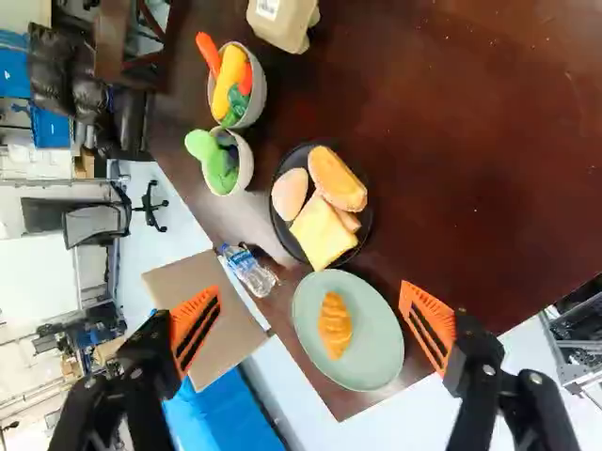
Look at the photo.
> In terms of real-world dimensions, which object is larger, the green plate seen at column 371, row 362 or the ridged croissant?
green plate
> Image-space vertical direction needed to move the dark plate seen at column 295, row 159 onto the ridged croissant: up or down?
down
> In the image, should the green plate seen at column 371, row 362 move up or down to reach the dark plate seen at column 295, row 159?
up
